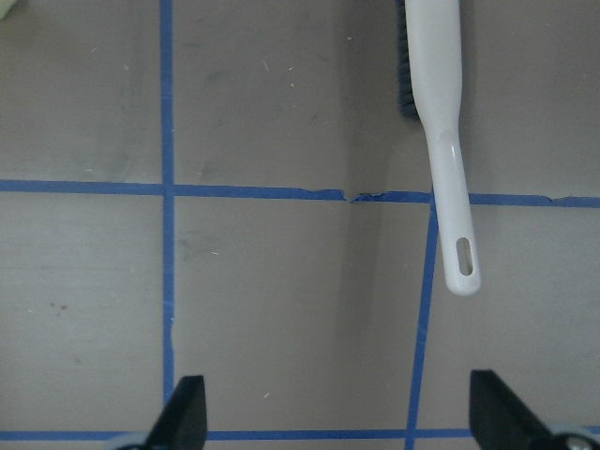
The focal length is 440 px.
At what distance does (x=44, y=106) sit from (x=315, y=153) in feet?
0.746

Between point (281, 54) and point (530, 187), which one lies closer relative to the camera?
point (281, 54)

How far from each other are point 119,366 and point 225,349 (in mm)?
99

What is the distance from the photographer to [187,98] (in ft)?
1.191

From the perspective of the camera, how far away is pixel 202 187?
1.240 feet

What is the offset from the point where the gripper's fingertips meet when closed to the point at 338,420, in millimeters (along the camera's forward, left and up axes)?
(269, -25, -134)

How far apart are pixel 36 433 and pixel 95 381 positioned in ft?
0.263

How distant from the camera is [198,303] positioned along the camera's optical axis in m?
0.397

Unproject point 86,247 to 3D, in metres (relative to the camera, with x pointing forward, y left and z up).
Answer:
(0.380, 0.188, -0.018)

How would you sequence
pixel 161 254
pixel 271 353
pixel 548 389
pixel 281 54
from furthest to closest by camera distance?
pixel 548 389 → pixel 271 353 → pixel 161 254 → pixel 281 54

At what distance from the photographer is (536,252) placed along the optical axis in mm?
410

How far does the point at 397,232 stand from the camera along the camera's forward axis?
1.302 feet

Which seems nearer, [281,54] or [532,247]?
[281,54]

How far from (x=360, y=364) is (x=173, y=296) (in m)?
0.187

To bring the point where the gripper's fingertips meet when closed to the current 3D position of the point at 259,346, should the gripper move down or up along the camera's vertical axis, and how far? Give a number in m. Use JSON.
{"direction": "down", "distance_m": 0.055}

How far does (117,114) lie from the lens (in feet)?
1.187

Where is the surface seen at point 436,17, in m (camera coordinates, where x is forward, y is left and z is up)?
(0.316, -0.098, 0.153)

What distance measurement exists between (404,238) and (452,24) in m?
0.179

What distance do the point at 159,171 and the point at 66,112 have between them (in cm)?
8.8

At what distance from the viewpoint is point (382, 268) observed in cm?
40.2

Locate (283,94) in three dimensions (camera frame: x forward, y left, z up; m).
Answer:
(0.367, 0.015, 0.112)

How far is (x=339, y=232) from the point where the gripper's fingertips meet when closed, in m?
0.240

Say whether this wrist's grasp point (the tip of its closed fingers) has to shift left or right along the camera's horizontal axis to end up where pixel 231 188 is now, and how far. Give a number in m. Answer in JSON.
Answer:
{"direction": "left", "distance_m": 0.073}

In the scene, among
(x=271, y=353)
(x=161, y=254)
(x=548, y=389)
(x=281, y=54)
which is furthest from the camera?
(x=548, y=389)

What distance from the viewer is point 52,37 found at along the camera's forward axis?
0.347m

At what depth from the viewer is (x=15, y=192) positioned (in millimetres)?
368
